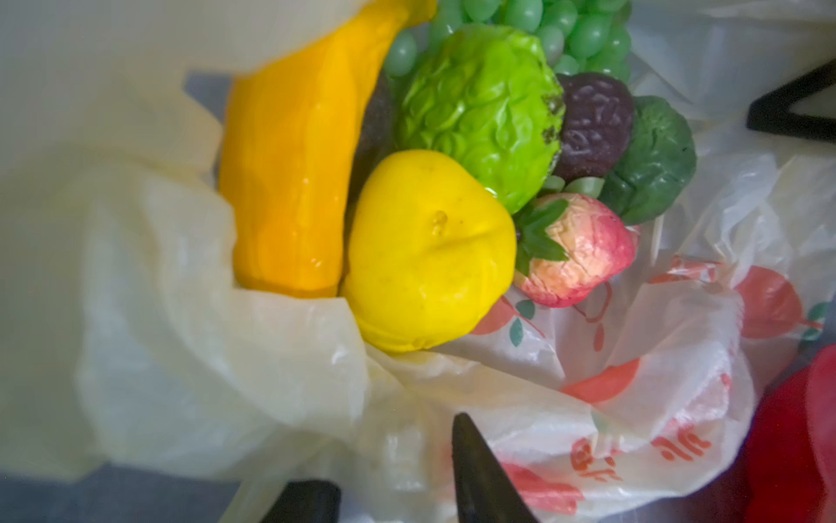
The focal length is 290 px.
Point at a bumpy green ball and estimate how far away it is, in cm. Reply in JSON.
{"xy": [483, 110], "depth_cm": 10.4}
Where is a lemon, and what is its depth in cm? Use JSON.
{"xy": [433, 235], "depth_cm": 9.3}
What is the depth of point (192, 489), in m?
0.103
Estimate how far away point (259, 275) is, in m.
0.081
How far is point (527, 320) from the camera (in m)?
0.147
